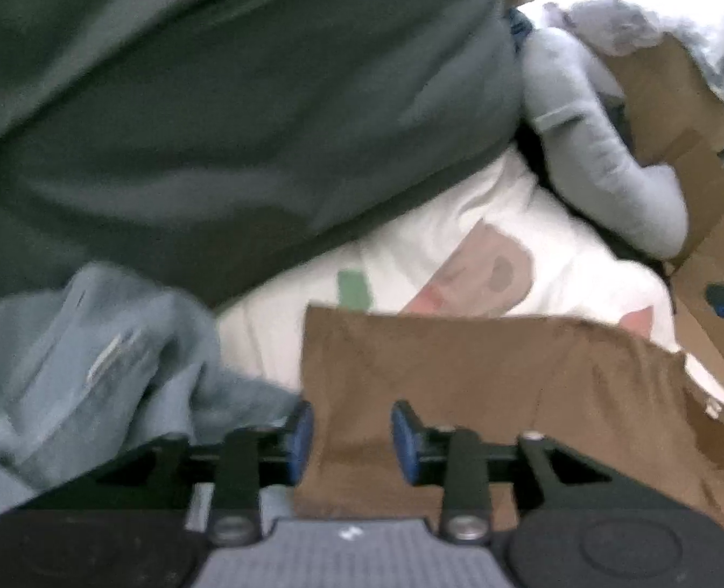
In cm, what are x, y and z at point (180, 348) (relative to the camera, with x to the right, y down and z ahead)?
(-10.4, 3.1, 21.4)

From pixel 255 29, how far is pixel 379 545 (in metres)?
0.235

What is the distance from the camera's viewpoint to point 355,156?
27.3 centimetres

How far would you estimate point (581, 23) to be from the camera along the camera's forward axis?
36.3cm

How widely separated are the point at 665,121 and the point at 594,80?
12.6cm

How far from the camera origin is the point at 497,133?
13.14 inches

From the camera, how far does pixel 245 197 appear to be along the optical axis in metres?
0.241

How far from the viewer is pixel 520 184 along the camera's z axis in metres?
0.372

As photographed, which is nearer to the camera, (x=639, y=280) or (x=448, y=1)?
(x=448, y=1)

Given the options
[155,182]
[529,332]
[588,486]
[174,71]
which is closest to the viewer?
[588,486]

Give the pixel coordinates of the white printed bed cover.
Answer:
(462, 239)

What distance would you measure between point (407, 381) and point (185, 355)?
15.7 cm

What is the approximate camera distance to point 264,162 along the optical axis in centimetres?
23.9

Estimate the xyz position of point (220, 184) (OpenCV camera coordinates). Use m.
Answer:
(-0.086, -0.067, 0.229)

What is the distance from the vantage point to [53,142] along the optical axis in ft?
0.514

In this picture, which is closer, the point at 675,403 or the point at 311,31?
the point at 311,31

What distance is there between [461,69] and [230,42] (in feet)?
0.619

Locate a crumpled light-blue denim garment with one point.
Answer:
(85,362)

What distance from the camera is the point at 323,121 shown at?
24.5 cm
